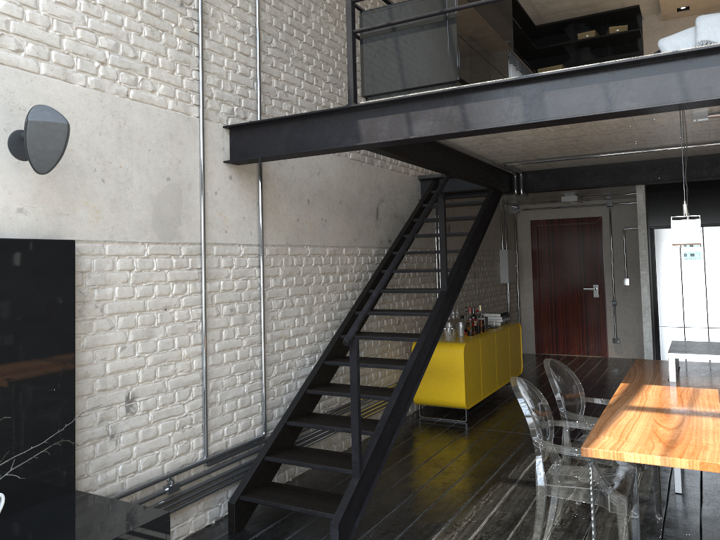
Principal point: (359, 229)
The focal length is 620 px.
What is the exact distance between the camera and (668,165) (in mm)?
5758

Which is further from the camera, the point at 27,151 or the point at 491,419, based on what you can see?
the point at 491,419

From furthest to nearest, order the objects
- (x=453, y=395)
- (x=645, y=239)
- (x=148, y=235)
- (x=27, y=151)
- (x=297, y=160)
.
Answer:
(x=645, y=239) → (x=453, y=395) → (x=297, y=160) → (x=148, y=235) → (x=27, y=151)

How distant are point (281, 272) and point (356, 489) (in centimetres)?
164

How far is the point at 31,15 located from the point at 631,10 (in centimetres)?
886

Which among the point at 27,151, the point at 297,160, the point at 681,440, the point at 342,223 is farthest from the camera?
the point at 342,223

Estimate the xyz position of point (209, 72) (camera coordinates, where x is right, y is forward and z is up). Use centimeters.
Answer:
(-97, 400, 101)

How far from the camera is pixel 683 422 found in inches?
124

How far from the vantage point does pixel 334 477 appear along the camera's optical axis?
4593 millimetres

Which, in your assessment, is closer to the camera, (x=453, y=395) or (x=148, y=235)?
(x=148, y=235)

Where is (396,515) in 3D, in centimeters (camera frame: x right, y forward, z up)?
(23, 388, -178)

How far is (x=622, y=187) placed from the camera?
8.12 metres

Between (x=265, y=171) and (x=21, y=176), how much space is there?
1842 mm

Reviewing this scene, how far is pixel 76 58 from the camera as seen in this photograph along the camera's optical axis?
314 centimetres

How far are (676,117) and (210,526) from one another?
3.92 metres

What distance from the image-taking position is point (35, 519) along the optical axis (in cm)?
257

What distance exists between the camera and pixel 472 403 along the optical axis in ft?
20.3

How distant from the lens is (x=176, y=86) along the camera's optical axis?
3.74 m

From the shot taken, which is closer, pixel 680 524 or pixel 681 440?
pixel 681 440

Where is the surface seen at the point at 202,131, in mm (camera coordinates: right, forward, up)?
(-980, 3878, 613)

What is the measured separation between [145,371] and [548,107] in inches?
101

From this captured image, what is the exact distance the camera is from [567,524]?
3.69 metres

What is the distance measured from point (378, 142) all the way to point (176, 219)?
50.3 inches
